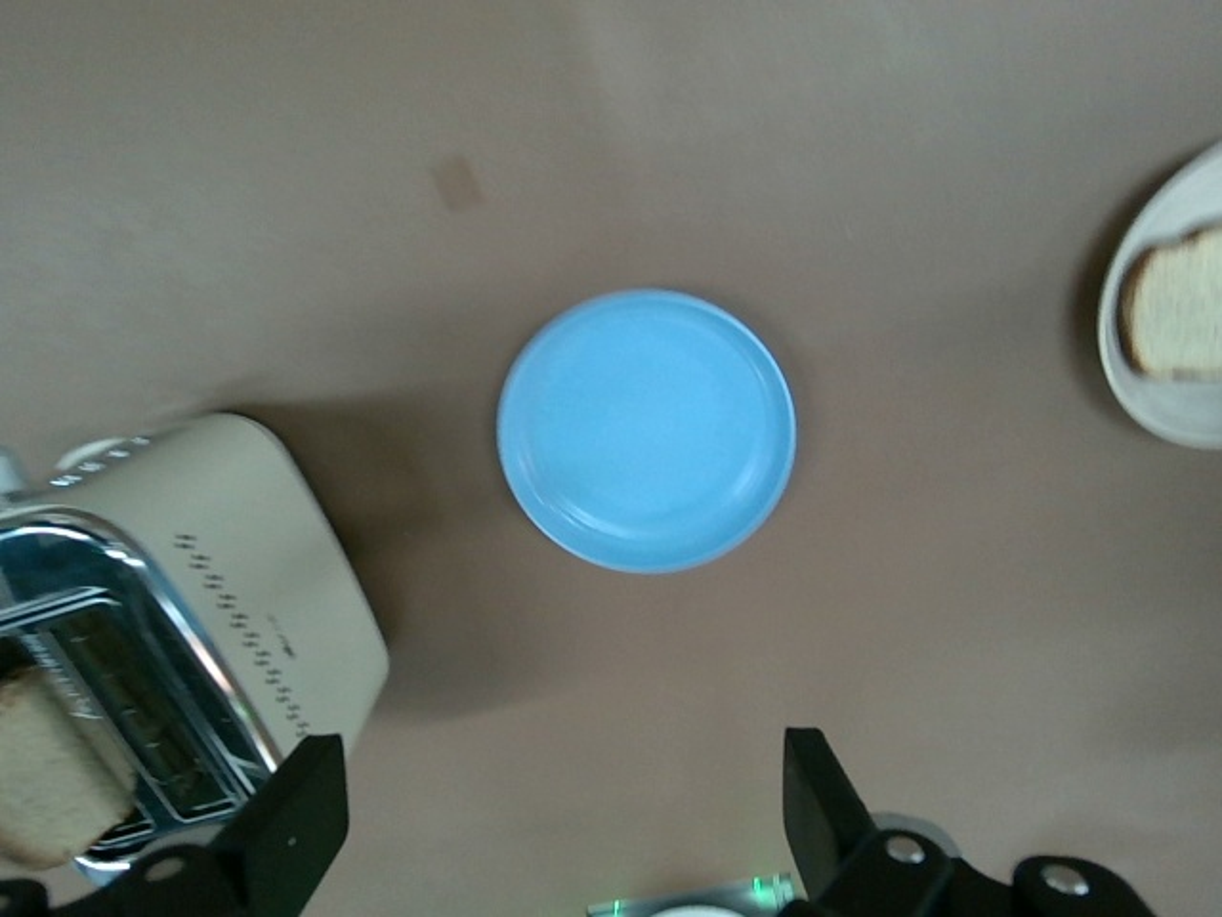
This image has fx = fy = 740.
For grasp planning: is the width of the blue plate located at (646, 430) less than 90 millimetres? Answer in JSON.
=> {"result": false}
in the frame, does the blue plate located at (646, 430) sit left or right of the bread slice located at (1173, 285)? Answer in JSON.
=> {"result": "left"}
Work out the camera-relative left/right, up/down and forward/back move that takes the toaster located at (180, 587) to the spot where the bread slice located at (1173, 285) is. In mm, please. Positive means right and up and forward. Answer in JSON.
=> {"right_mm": 577, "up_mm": 177, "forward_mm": 88}
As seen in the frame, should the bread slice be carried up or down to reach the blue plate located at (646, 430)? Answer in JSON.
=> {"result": "down"}
